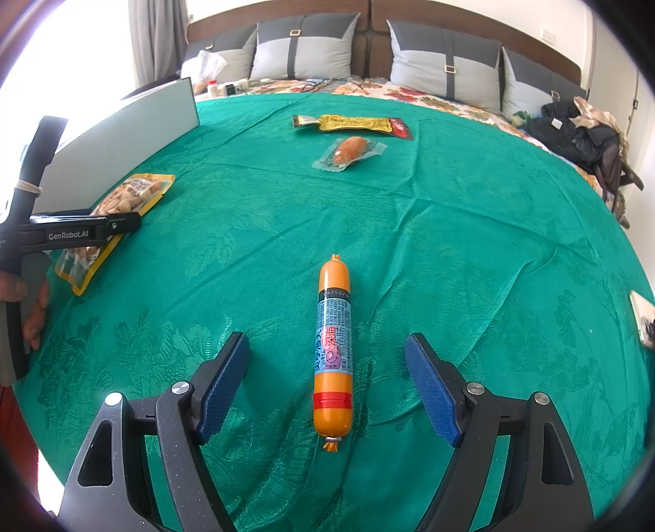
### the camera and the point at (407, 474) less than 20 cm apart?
yes

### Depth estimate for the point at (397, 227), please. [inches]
It's 6.7 in away.

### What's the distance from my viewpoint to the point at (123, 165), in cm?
Approximately 25.2 cm.

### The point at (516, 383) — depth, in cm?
Close to 9.6 cm.

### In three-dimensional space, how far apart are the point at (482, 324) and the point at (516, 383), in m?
They're about 0.041 m apart.

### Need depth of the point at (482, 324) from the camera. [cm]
12.1 cm, roughly.

